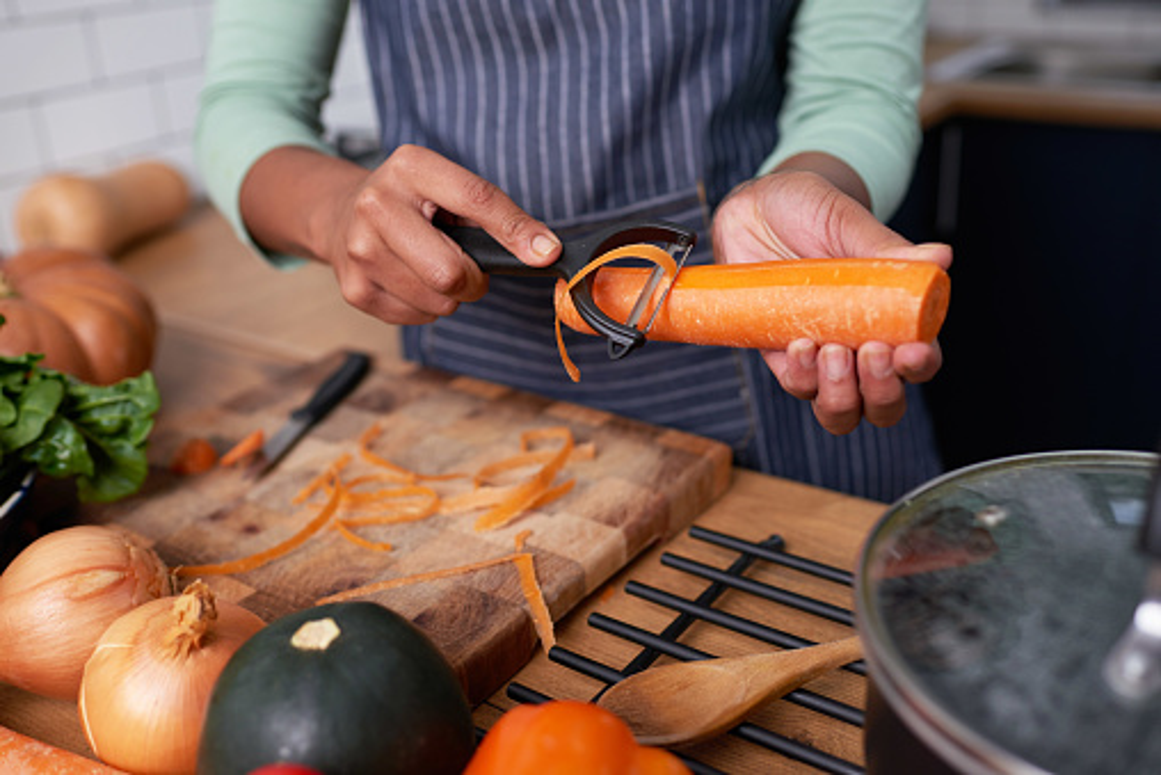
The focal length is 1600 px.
Operator: Find the true width of the vegetable peeler.
A) 60 mm
B) 41 mm
C) 87 mm
D) 28 mm
Robot: A
Operator: Find the true width of the orange carrot seen at <780, 300>.
A) 38 mm
B) 74 mm
C) 20 mm
Robot: A
Operator: How long is the orange carrot seen at <780, 300> in actual size?
A) 181 mm
B) 281 mm
C) 436 mm
D) 677 mm
Robot: A
Operator: Which object, the butternut squash seen at <101, 206> or the wooden spoon, has more distance to the camera?
A) the wooden spoon
B) the butternut squash
Robot: B
